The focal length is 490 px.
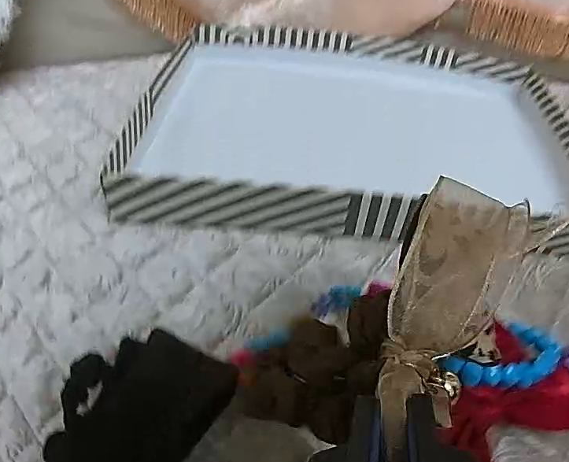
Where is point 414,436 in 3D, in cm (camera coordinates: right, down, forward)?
(2.6, 4.3, 9.3)

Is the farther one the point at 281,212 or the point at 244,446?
the point at 281,212

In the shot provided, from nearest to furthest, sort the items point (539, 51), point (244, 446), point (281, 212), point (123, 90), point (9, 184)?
point (244, 446) < point (281, 212) < point (9, 184) < point (123, 90) < point (539, 51)

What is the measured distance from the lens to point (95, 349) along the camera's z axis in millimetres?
231

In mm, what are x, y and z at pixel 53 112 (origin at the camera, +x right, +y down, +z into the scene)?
(-215, -110, 398)

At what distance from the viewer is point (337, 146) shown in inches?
13.86

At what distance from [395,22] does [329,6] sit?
2.70 inches

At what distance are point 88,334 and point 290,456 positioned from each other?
123 millimetres

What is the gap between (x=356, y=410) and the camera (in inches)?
4.10

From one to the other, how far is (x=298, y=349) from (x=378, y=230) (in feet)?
0.431

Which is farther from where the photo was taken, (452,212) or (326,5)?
(326,5)

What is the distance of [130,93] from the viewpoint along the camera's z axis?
1.365 feet

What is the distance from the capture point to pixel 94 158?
346mm

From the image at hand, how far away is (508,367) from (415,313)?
98 millimetres

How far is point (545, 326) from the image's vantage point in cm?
24.6

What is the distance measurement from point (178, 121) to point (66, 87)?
0.540ft

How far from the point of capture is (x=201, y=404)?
185 millimetres

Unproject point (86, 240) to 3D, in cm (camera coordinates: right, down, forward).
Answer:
(-12.5, 0.3, 28.6)

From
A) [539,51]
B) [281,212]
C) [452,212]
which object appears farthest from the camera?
[539,51]

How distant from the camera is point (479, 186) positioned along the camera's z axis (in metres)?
0.327

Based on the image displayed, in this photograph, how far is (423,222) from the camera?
138mm

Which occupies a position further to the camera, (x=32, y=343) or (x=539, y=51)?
(x=539, y=51)
